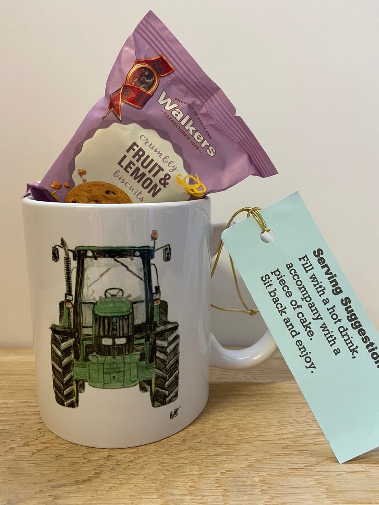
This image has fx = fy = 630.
distance camera to the mug rim:
10 inches
the white ceramic mug depth (from camera):
10 inches
the mug handle depth estimate:
12 inches
the surface at x=14, y=116 depth value:
14 inches
range to the surface at x=67, y=221:
10 inches
depth to the surface at x=340, y=287:
10 inches
